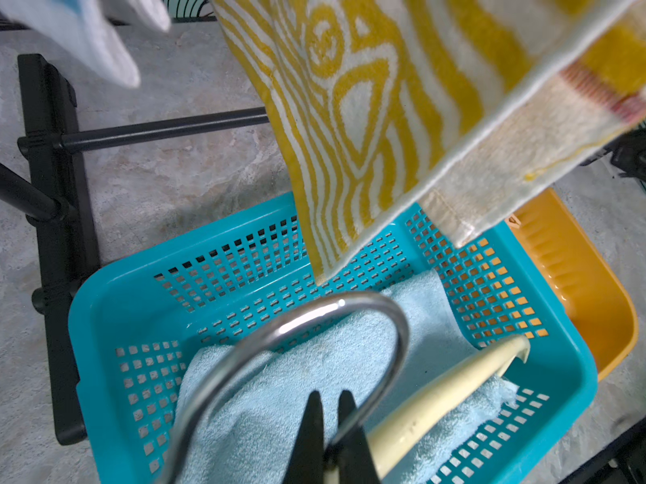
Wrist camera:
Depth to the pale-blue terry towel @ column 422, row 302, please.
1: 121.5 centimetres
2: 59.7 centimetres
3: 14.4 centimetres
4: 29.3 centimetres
4
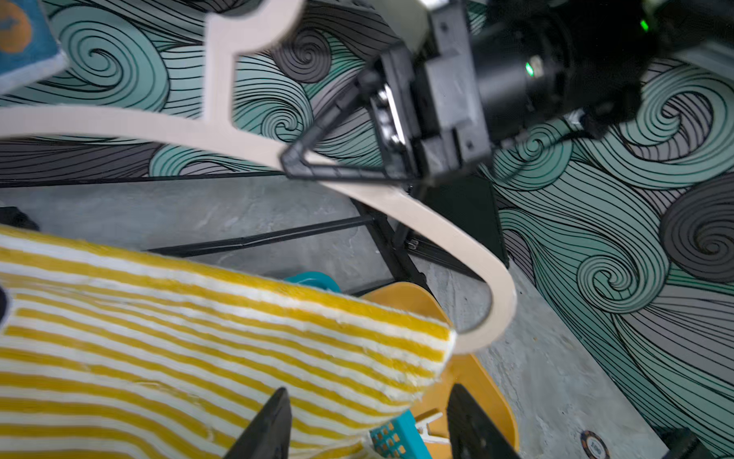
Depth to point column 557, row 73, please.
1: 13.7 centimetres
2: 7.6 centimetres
1
